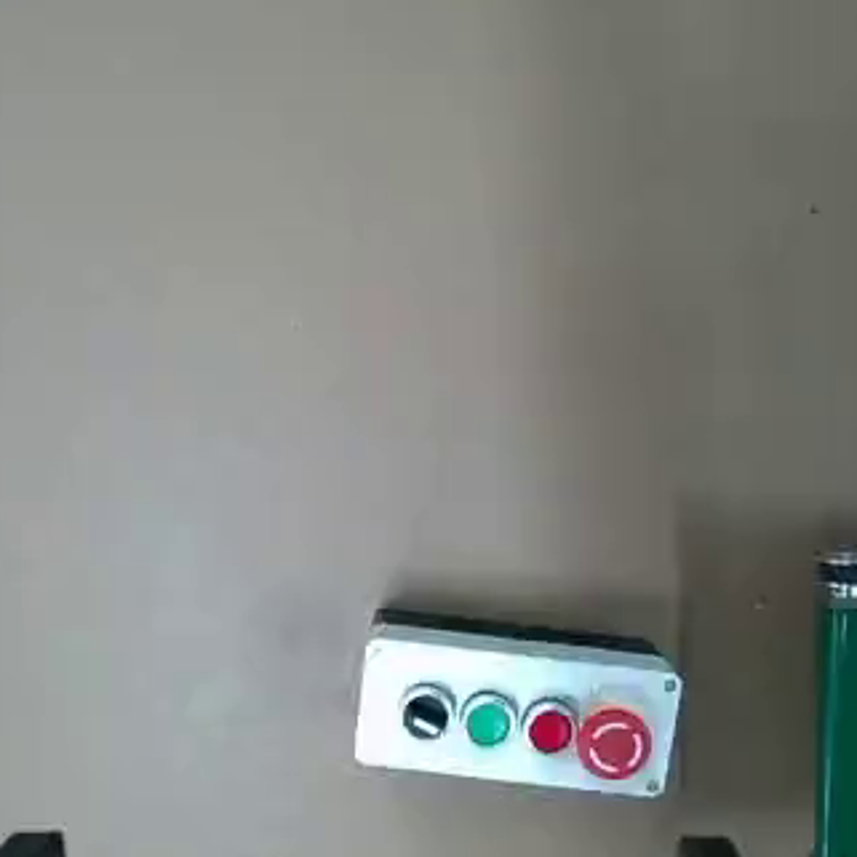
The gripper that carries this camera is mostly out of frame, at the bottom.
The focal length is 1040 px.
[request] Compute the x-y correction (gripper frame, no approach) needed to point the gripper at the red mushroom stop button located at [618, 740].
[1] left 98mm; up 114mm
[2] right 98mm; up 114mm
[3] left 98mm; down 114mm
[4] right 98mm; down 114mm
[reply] 4
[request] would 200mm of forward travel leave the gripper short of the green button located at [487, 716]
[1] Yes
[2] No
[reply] 1
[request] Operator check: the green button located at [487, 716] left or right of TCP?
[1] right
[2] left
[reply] 1
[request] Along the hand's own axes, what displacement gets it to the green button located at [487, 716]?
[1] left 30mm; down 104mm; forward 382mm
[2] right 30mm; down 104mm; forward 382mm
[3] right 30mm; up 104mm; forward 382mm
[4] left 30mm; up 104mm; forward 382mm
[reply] 2
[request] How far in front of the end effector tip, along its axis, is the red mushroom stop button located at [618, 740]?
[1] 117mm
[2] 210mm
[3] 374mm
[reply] 3
